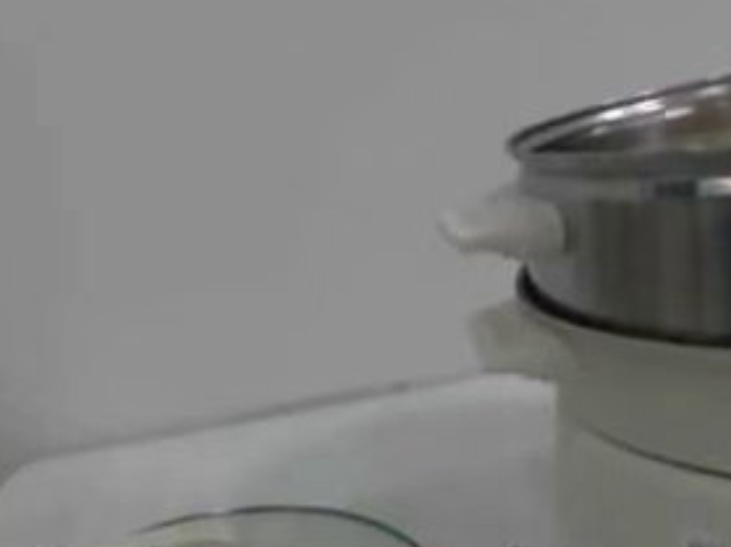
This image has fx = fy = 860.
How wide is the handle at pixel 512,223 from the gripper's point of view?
50 millimetres or so.

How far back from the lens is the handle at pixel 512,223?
374 millimetres.

